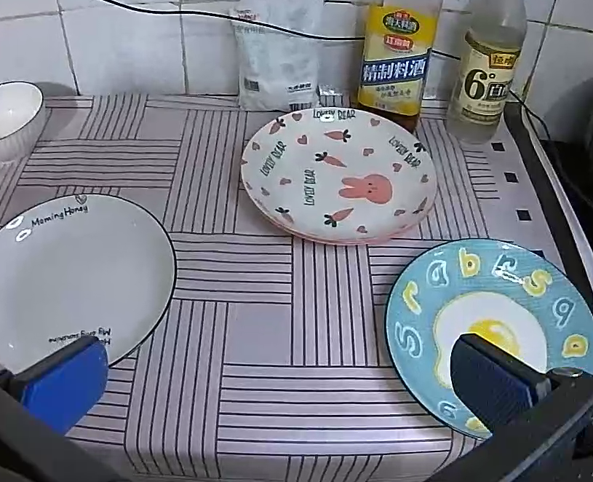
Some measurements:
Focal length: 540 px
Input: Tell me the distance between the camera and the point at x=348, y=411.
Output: Around 0.410m
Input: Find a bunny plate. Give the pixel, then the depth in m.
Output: x=339, y=178, 0.564m
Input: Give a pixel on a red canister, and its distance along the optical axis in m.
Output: No red canister visible
